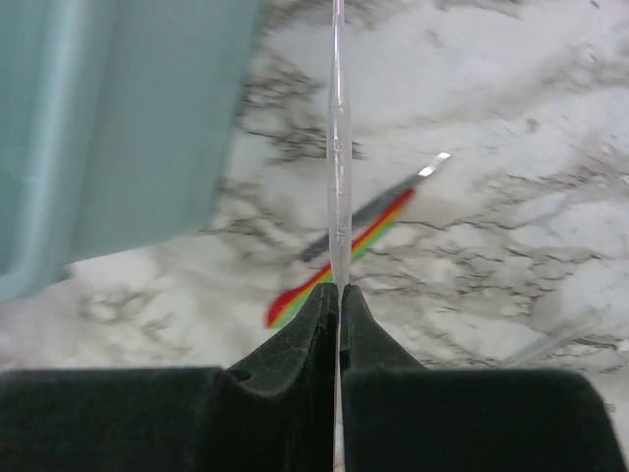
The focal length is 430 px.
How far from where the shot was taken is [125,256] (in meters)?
0.377

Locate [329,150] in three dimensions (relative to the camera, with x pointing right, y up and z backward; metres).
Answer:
(0.011, 0.057, -0.288)

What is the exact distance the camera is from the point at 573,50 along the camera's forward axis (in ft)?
0.717

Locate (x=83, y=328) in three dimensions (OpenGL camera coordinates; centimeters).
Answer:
(-21.0, -8.5, -40.9)

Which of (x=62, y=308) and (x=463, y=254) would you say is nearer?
(x=463, y=254)

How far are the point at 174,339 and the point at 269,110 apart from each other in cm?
20.0

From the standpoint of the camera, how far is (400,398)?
0.105 ft

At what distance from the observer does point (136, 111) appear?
22.1 centimetres

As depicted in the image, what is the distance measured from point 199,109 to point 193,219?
79 mm

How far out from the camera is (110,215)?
0.233m

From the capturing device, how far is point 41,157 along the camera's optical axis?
18.7 cm

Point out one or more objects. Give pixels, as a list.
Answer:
- clear rod (338, 167)

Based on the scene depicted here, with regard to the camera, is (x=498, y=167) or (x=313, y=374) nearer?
(x=313, y=374)

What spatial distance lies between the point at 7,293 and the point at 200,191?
130 millimetres

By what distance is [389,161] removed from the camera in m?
0.269

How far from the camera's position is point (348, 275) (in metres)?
0.286

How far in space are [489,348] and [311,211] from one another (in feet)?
0.478

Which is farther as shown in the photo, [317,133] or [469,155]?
[317,133]
